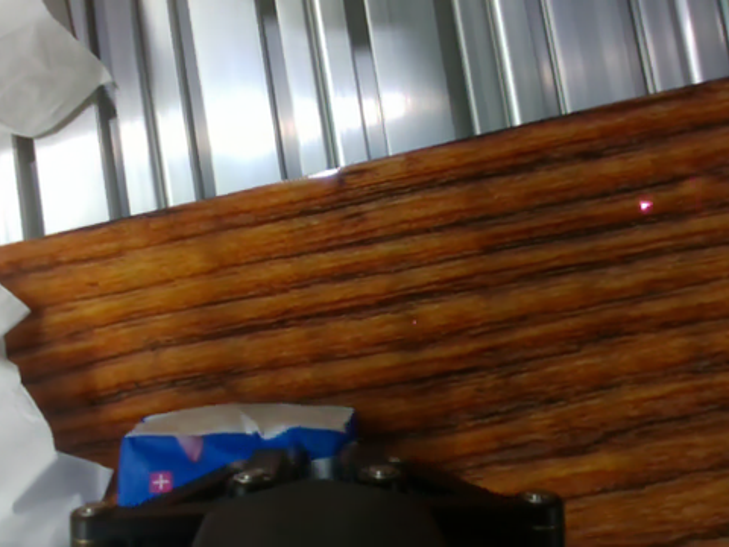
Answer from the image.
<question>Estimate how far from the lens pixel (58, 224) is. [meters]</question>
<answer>0.30 meters</answer>
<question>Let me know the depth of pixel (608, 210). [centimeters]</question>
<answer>30 centimeters</answer>
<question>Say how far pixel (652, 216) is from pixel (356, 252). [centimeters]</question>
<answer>13 centimeters</answer>
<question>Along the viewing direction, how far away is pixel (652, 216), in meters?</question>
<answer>0.30 meters</answer>
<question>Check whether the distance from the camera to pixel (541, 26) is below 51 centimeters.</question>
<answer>yep</answer>
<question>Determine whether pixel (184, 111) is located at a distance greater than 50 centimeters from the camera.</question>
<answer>nope</answer>
